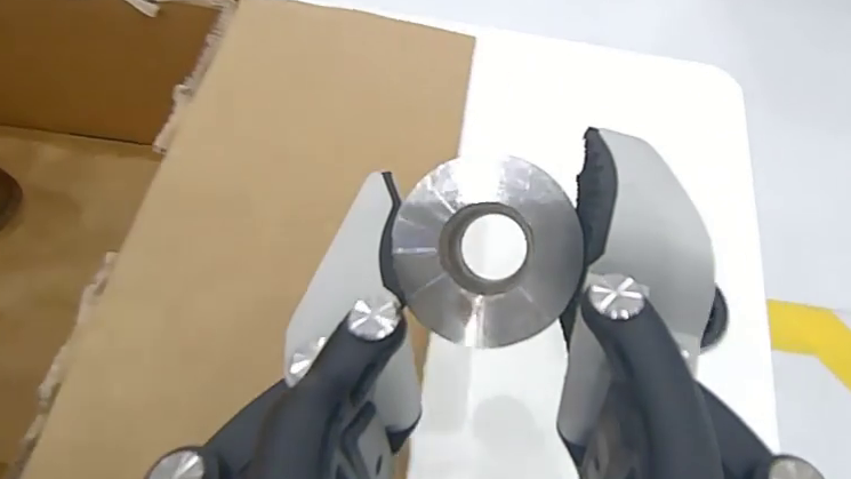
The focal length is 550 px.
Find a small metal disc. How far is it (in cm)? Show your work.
Position in the image: (467, 306)
Edges: (485, 158), (489, 347)
Span in the image = sqrt((489 - 485)^2 + (347 - 158)^2) = 189 px
Real span: about 3.7 cm
Distance = focal length * real span / span in the image = 550 * 3.7 / 189 = 10.8 cm
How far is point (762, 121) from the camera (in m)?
1.256
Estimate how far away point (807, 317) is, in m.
1.003
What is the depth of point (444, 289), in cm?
10.7
